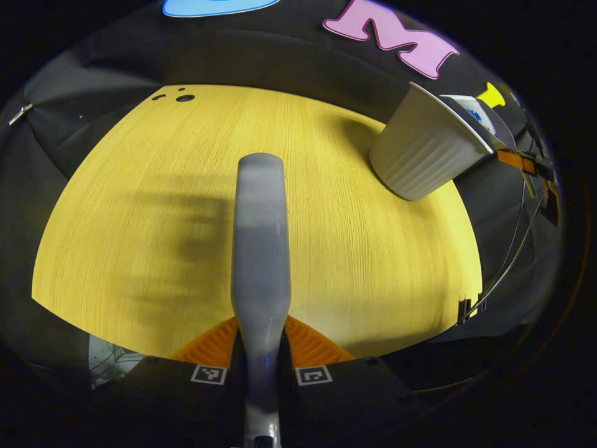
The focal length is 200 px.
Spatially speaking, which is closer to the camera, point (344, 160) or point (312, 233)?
point (312, 233)

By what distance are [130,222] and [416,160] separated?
0.48m

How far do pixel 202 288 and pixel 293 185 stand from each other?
0.714 ft

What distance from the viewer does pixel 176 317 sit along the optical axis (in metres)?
0.17

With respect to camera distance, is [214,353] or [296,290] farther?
[296,290]

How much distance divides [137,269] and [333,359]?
237mm

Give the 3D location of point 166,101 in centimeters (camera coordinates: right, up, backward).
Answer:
(-32.4, 37.6, -34.0)

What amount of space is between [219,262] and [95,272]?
0.18 metres

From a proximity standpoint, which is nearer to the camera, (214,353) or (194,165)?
(214,353)

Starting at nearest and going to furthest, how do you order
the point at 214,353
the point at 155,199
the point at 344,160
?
the point at 214,353 < the point at 155,199 < the point at 344,160

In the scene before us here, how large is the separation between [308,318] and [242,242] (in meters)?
0.17

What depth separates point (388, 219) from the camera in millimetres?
349

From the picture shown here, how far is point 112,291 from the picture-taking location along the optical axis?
0.15 metres

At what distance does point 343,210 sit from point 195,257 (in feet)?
0.77

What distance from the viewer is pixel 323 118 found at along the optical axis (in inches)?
18.09

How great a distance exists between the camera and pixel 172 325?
6.49 inches

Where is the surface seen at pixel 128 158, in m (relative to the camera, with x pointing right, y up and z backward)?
(-0.286, 0.134, -0.233)

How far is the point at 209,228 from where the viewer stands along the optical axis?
235 millimetres

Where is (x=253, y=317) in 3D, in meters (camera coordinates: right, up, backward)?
(-0.022, -0.058, -0.094)

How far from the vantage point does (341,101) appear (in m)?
0.51

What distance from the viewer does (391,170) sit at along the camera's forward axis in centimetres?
36.2

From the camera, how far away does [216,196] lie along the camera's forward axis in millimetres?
258

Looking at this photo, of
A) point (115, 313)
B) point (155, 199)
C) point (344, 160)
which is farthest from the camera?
point (344, 160)
